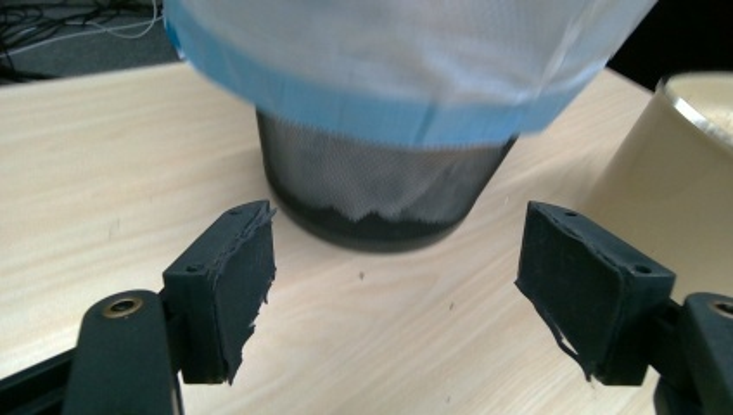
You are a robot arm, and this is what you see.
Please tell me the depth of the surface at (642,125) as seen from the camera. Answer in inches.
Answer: The depth is 10.4 inches.
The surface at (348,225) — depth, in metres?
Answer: 0.265 metres or so.
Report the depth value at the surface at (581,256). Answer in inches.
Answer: Roughly 3.1 inches from the viewpoint.
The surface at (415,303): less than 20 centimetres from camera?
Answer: no
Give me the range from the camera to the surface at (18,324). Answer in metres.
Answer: 0.213 metres.
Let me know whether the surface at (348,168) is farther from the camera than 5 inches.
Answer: yes
